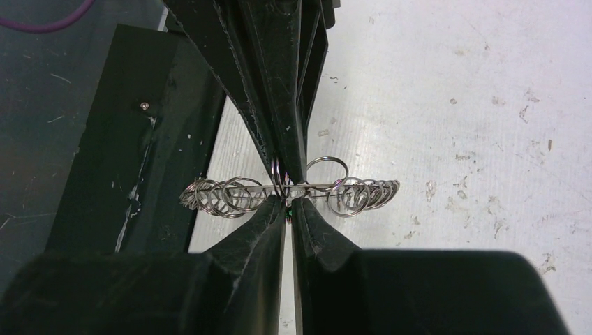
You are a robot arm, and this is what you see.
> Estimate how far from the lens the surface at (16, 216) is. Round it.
approx. 30 cm
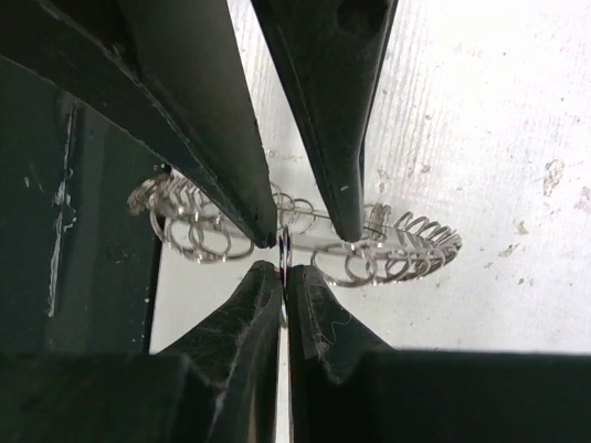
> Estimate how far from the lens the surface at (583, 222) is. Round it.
approx. 29 cm
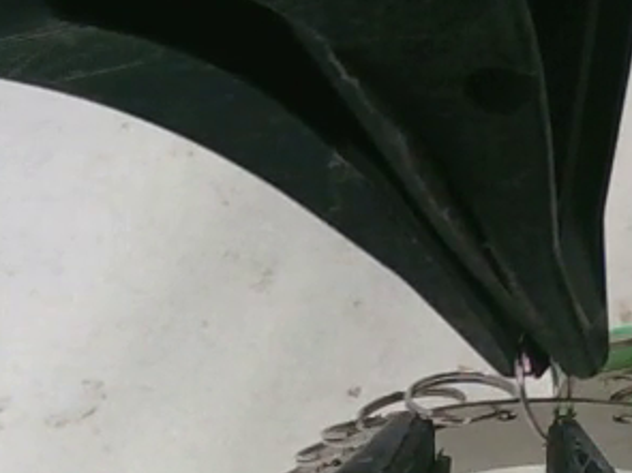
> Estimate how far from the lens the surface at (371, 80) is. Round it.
approx. 11 cm
